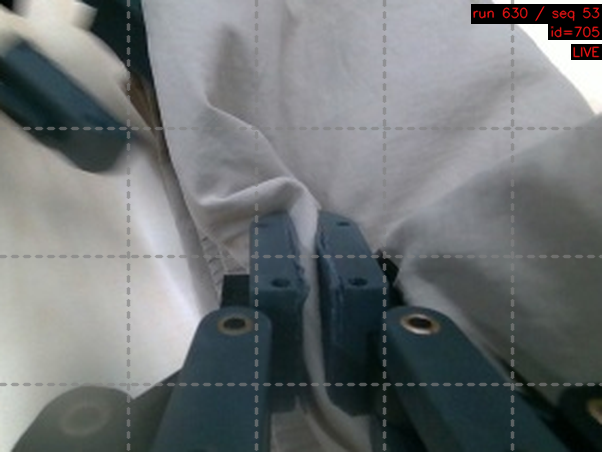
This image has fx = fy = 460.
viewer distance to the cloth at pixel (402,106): 5.5 inches
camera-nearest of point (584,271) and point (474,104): Point (584,271)
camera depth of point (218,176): 4.3 inches
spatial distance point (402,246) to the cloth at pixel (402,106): 2.3 inches
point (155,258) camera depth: 5.8 inches
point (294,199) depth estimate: 4.1 inches
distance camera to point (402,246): 3.8 inches
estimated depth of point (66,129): 4.5 inches
